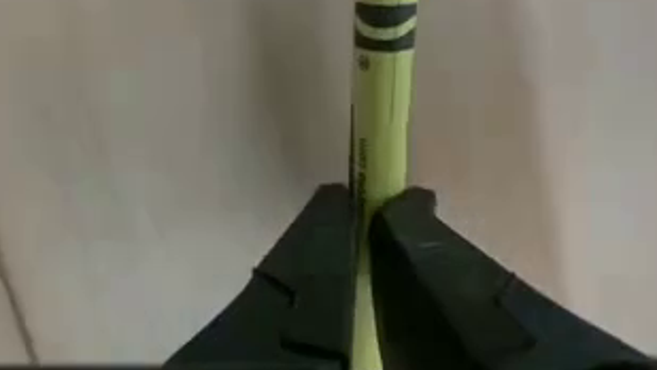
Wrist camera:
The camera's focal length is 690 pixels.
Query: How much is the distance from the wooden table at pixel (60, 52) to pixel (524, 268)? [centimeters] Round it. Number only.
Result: 9
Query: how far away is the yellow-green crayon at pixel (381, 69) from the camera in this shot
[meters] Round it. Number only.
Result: 0.09
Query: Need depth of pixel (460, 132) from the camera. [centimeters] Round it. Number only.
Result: 12
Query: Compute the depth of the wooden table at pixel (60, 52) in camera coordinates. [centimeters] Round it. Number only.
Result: 11
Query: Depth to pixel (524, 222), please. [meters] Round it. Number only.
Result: 0.13
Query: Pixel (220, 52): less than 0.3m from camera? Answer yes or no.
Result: Yes
